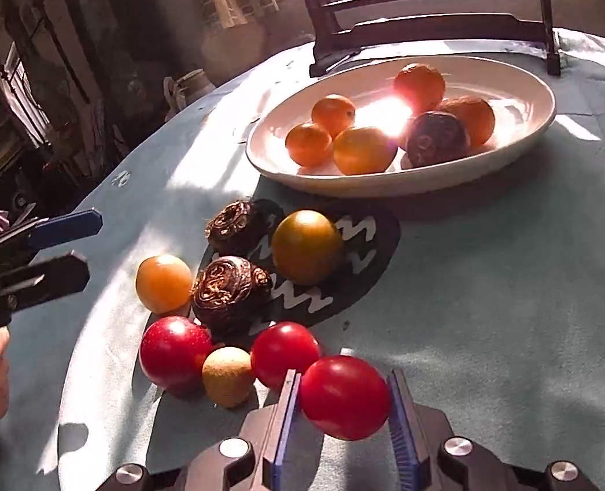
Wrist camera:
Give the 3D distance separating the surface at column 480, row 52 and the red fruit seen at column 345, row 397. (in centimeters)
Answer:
Roughly 51.8 centimeters.
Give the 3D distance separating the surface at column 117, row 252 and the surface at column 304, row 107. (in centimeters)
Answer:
Roughly 24.0 centimeters.
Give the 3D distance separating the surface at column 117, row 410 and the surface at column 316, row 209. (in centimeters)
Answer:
Roughly 18.6 centimeters.
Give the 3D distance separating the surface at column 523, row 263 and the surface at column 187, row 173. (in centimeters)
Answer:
Roughly 34.9 centimeters.
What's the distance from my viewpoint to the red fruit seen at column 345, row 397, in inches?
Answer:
Roughly 4.0 inches.
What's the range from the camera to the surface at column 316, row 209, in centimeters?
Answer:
Roughly 24.4 centimeters.
